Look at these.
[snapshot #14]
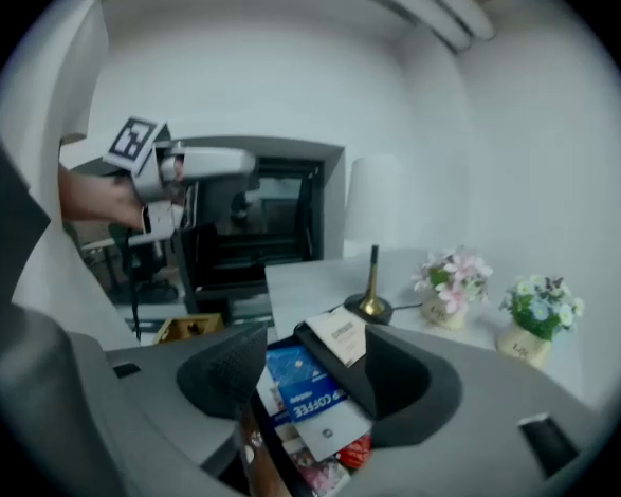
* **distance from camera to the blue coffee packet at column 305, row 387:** 7 inches
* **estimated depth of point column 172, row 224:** 6 inches
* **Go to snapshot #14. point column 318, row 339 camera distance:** 9 inches
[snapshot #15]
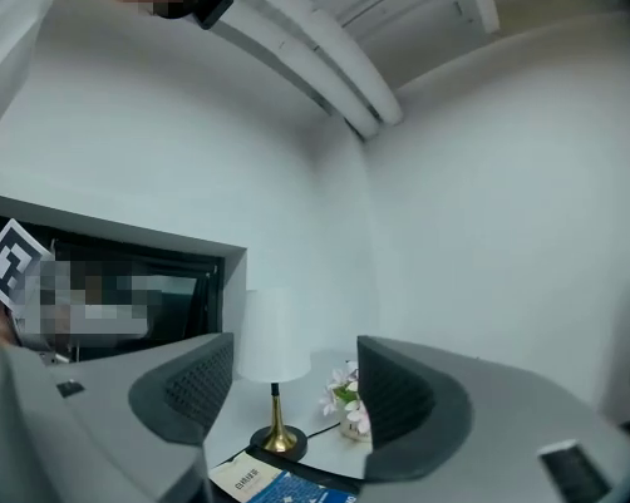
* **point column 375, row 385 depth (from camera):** 3 inches
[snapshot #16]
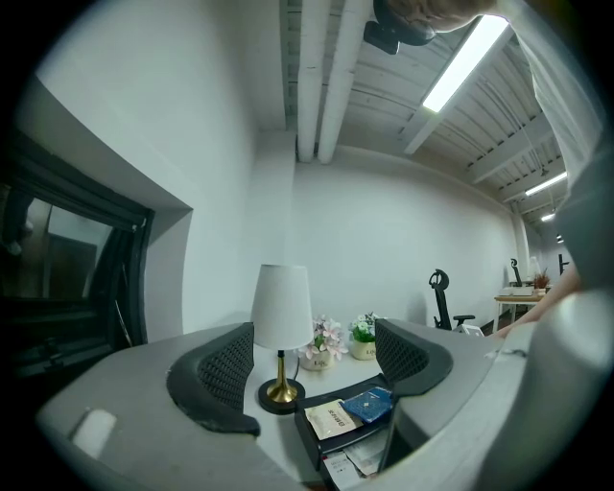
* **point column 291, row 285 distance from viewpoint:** 11 inches
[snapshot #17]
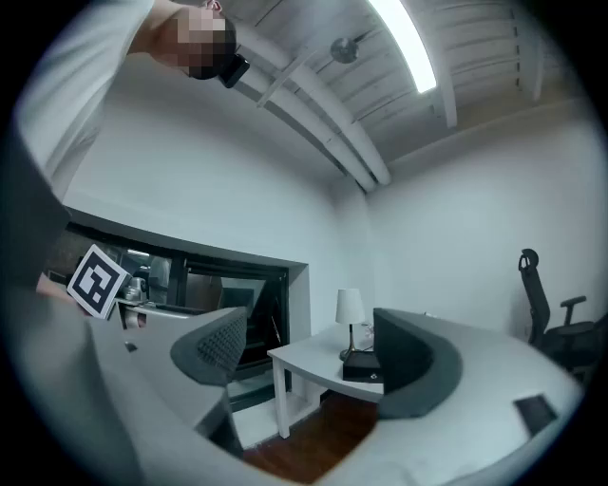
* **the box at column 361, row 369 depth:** 16 inches
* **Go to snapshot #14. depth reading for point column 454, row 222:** 29 inches
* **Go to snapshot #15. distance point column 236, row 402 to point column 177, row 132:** 47 inches
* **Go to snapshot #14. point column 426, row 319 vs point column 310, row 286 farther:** point column 310, row 286
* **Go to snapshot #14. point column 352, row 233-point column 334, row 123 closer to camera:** point column 352, row 233
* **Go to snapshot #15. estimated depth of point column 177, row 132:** 27 inches
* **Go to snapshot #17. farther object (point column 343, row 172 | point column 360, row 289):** point column 343, row 172
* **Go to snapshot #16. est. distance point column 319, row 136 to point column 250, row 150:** 29 inches
